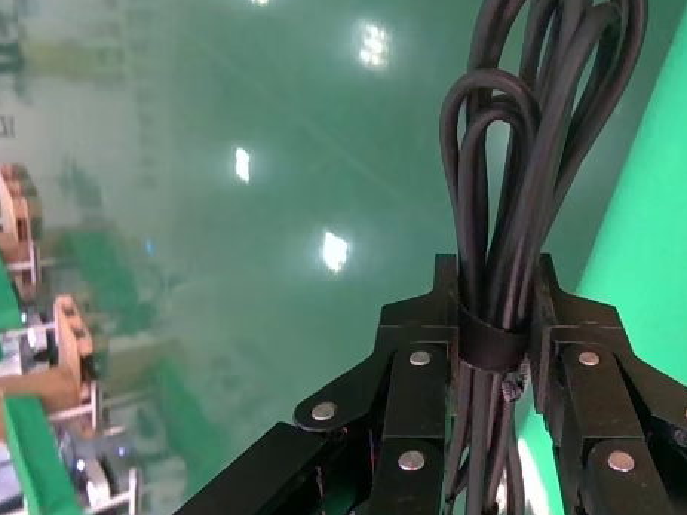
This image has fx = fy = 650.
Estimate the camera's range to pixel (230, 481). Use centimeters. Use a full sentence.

In camera coordinates, pixel (230, 481) has a depth of 9.6cm.

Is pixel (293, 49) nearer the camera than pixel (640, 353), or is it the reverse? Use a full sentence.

Depth-wise, of pixel (293, 49) and pixel (640, 353), the nearer is pixel (640, 353).

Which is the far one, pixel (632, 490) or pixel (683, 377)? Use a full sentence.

Of pixel (632, 490) and pixel (683, 377), the one sitting further away is pixel (683, 377).

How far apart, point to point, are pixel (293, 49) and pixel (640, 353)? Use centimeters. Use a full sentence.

Measured point to point, pixel (293, 49) and pixel (640, 353) are 48.5cm apart.

